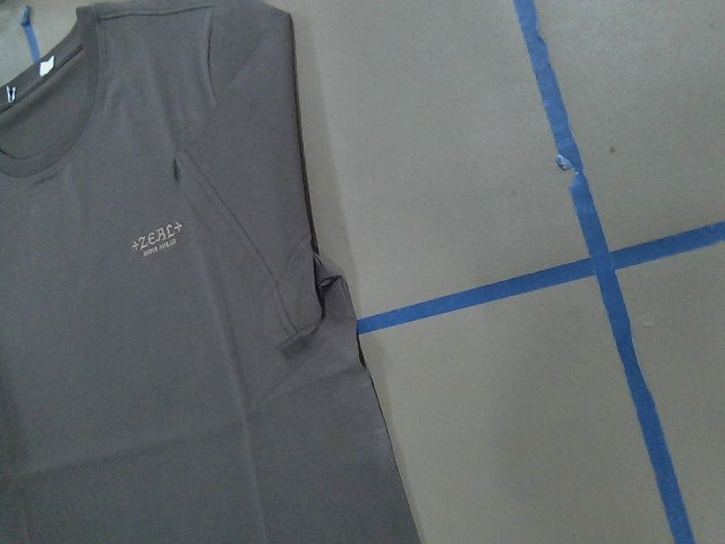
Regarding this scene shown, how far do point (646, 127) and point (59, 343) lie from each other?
0.47m

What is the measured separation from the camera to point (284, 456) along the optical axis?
14.37 inches

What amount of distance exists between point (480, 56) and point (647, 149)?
0.11 meters

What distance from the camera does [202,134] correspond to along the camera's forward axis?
39.2cm

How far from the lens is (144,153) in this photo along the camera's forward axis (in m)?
0.41

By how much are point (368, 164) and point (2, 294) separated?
38.5 cm

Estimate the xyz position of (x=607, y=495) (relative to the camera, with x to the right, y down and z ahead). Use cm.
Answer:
(13.2, 12.2, 28.4)

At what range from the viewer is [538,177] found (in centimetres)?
29.6

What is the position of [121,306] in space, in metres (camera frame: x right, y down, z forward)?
(-0.197, 0.030, 0.427)

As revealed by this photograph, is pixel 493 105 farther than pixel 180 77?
No

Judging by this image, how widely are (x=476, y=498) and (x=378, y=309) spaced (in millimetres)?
127

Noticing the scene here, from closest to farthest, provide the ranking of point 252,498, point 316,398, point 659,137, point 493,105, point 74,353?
point 659,137
point 493,105
point 316,398
point 252,498
point 74,353

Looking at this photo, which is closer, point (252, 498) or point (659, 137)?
point (659, 137)

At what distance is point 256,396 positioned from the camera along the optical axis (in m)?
0.37

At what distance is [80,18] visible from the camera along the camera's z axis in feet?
1.45

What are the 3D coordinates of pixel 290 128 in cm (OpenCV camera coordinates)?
(-5.1, -9.8, 36.1)

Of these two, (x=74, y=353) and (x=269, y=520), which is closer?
(x=269, y=520)

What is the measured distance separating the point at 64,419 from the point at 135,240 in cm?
17.8

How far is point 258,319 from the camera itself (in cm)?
37.2

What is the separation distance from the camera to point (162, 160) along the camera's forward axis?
40.8 centimetres

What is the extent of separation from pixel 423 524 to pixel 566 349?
0.14 meters

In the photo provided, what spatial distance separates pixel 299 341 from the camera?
0.36 metres

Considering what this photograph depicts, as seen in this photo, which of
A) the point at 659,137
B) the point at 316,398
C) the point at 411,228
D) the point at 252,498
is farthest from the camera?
the point at 252,498
